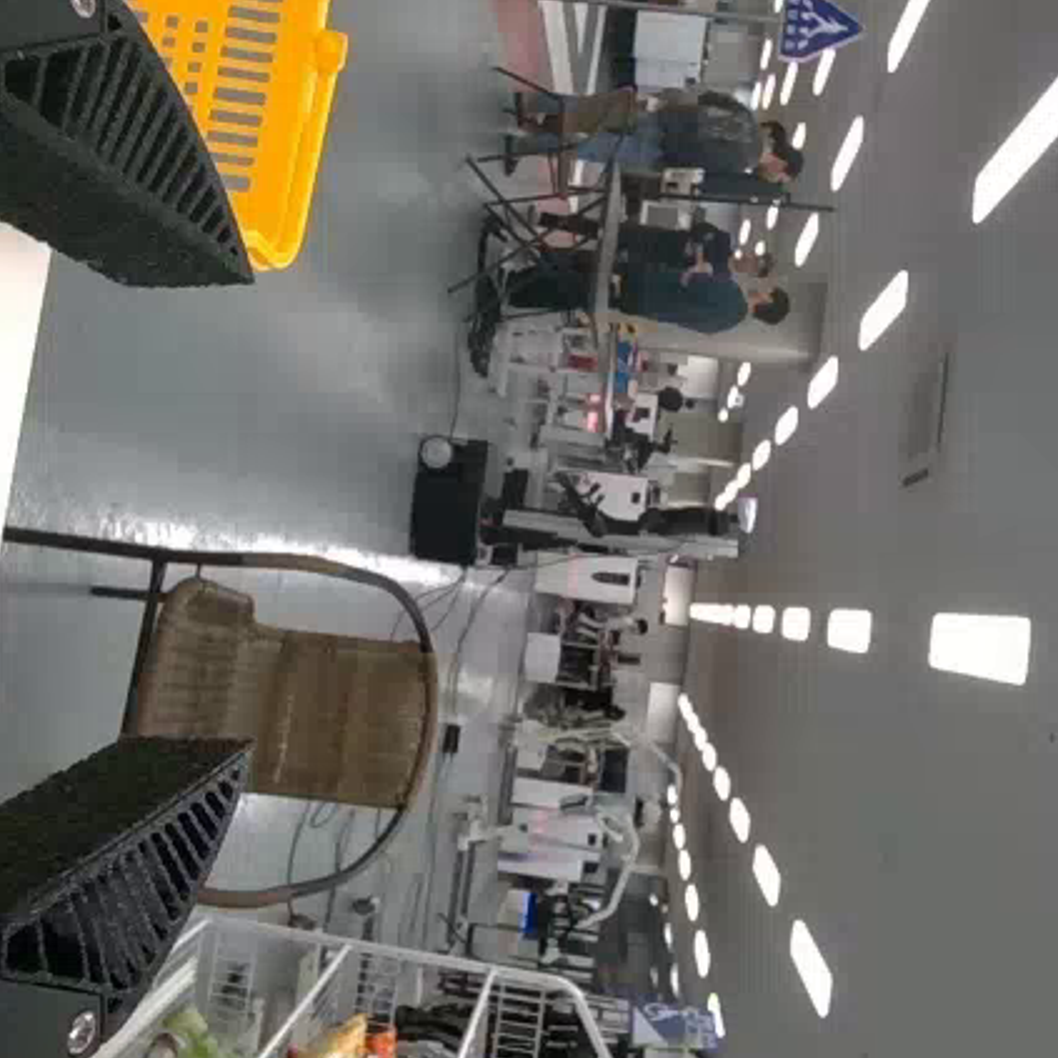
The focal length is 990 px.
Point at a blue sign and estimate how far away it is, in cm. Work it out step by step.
Pixel: (819, 26)
Edge pixels: (782, 22), (859, 32)
Apparent size = √((859 - 782)² + (32 - 22)²) = 78 px
True size ≈ 46.8 cm
Distance = focal length · true size / apparent size = 990 · 46.8 / 78 = 594.0 cm
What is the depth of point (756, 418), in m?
9.54
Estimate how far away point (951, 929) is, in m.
4.47
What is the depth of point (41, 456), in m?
1.78
